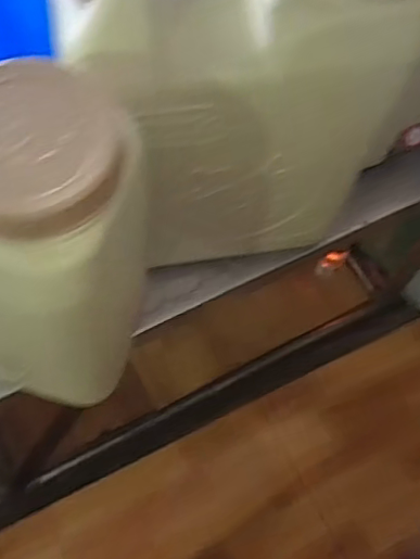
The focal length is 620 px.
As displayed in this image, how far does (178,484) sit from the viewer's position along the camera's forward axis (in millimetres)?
1267

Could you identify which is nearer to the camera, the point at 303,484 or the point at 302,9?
the point at 302,9

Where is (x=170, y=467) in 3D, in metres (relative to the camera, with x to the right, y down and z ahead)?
(-0.081, 0.384, 1.278)

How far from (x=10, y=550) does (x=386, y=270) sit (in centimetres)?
101.2

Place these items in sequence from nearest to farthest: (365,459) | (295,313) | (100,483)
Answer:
(100,483), (365,459), (295,313)

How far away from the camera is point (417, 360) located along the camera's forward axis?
1.40 meters

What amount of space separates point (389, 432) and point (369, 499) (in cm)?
14.8

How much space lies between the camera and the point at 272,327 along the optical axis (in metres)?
1.47

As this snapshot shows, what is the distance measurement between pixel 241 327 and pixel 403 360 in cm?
36.4

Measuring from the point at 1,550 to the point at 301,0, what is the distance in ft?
3.64

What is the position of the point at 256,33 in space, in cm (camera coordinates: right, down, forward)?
(3.9, -20.5, 51.3)

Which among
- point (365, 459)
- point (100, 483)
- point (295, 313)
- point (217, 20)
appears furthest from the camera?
point (295, 313)

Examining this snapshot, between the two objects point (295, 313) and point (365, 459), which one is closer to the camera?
point (365, 459)

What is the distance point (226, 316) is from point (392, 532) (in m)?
0.56

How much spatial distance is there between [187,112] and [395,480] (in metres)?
1.09

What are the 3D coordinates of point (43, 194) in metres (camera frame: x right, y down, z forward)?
(-0.101, -0.051, 0.370)

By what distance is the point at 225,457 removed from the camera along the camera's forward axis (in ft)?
4.25

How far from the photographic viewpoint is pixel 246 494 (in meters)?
1.28

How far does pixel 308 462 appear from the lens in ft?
4.35

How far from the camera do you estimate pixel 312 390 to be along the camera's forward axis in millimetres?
1379

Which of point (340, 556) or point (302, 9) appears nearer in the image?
point (302, 9)

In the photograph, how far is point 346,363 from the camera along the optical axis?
1395mm

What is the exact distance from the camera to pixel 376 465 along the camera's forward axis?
1353mm
